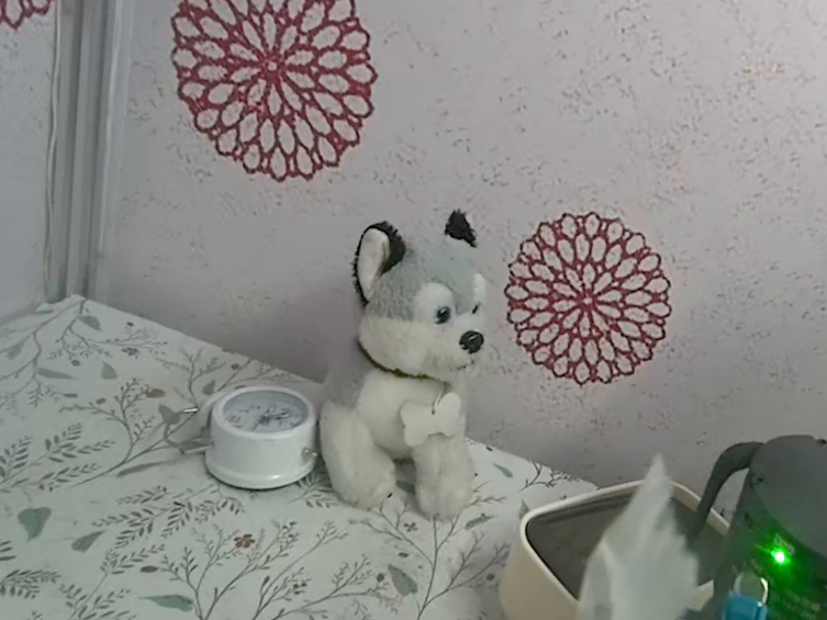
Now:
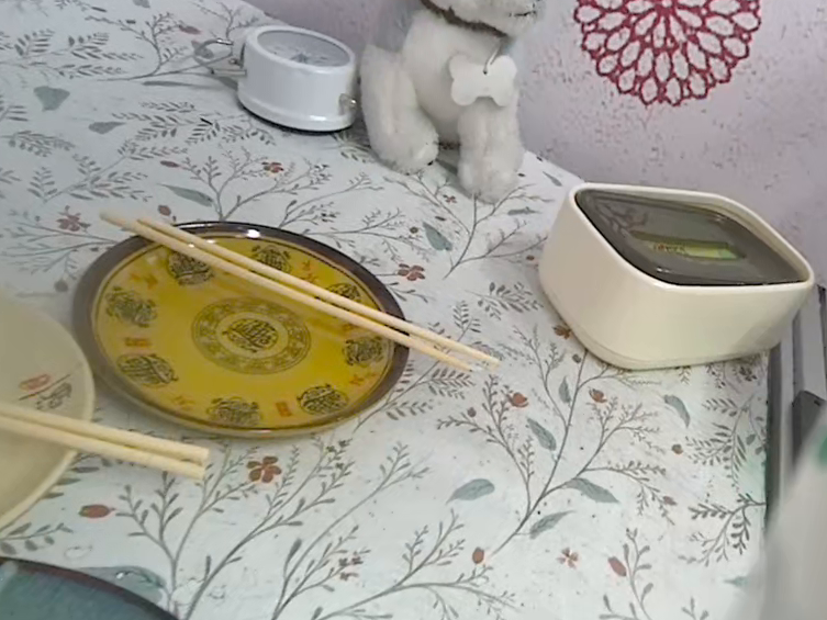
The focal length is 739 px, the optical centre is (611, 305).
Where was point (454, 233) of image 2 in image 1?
[417, 569]
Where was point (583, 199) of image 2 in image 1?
[531, 528]
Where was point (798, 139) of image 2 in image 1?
[721, 399]
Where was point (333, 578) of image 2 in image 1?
out of view
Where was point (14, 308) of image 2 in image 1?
out of view
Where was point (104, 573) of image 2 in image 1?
out of view
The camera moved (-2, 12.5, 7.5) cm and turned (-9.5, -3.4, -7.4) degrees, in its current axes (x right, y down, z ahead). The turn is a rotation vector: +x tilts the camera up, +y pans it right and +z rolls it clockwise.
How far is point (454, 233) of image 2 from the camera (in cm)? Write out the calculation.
Match in image 1: (417, 569)
Lens distortion: small, but non-square pixels can throw off triangulation
Depth ≈ 52.8 cm
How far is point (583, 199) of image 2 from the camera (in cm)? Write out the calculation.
Match in image 1: (531, 528)
Lens distortion: small, but non-square pixels can throw off triangulation
Depth ≈ 50.2 cm
